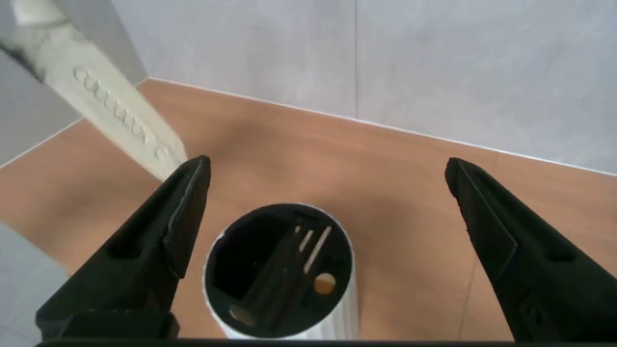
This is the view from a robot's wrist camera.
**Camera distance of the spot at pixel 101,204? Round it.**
Approximately 65 centimeters

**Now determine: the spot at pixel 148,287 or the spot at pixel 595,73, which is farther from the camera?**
The spot at pixel 595,73

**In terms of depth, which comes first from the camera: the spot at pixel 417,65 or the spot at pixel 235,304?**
The spot at pixel 235,304

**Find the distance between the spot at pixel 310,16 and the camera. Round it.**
Approximately 62 centimeters

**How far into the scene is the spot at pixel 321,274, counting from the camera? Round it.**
Approximately 28 centimeters

